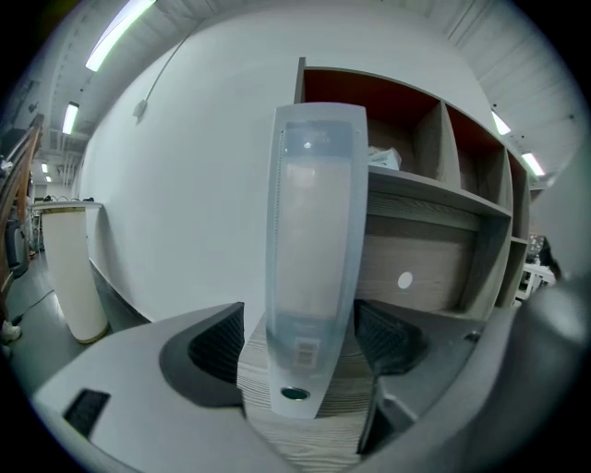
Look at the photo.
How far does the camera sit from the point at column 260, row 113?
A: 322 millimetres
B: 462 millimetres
A
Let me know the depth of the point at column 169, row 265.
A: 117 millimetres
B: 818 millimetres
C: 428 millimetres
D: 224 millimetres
C
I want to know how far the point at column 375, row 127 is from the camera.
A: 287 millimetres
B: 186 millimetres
A
